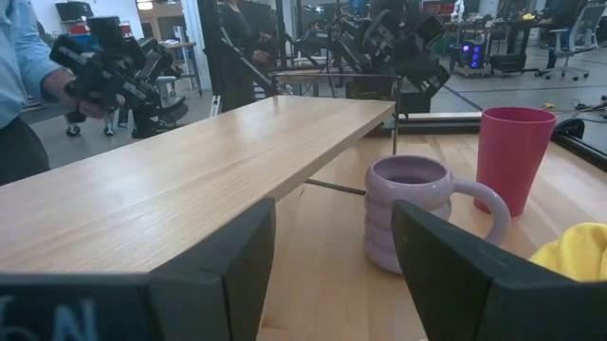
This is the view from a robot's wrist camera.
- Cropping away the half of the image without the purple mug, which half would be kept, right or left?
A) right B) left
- A
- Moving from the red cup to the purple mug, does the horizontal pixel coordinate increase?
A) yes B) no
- B
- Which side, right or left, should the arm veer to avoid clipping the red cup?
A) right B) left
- B
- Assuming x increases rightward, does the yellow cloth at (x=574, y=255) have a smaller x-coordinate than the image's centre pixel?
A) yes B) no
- B
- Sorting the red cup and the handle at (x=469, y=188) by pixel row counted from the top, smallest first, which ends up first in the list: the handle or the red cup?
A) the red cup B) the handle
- A
